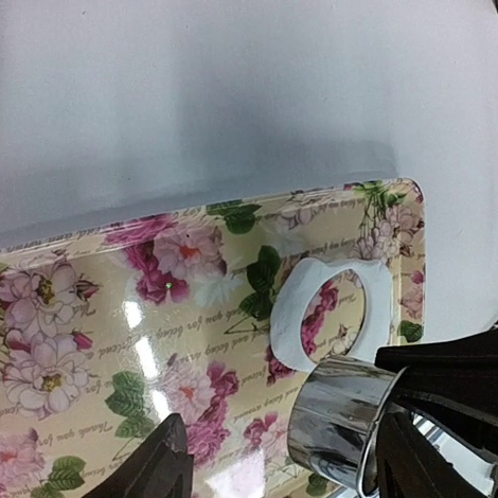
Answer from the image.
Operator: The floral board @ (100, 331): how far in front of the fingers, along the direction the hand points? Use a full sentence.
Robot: Projected onto the approach axis, the distance from the fingertips to the floral board @ (100, 331) comes to 39 millimetres.
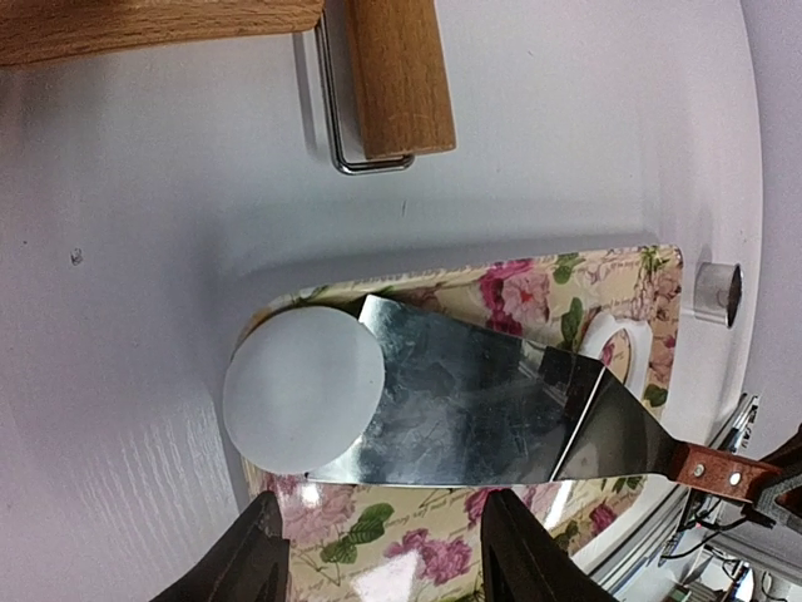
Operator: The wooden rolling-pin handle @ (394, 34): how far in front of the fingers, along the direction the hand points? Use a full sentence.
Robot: Projected onto the approach axis, the distance from the fingertips to the wooden rolling-pin handle @ (394, 34) comes to 70 millimetres.
